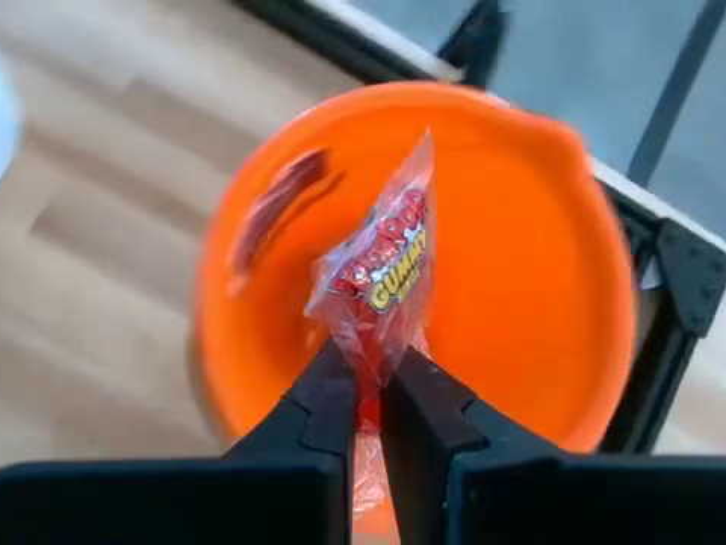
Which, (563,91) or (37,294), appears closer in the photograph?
(37,294)

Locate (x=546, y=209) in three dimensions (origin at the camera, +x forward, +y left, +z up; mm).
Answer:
(213, -77, 26)

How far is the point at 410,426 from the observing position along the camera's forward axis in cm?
7.6

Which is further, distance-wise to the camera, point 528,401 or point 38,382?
point 38,382

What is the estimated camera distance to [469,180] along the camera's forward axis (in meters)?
0.227

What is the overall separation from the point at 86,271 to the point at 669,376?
37.8 cm

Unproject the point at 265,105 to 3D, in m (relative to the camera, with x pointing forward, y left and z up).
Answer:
(0.306, 0.062, 0.106)

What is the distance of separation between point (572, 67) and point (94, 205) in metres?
1.424

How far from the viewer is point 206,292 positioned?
6.45 inches

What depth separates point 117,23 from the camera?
0.288 meters

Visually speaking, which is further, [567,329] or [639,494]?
[567,329]

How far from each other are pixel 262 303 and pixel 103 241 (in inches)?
4.17

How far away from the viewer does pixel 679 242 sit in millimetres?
342

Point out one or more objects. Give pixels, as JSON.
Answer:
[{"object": "red-wrapped candy", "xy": [380, 271]}]

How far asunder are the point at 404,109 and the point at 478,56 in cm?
13.9

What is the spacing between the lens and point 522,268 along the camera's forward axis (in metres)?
0.235

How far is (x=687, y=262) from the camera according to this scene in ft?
1.124

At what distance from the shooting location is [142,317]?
282 millimetres
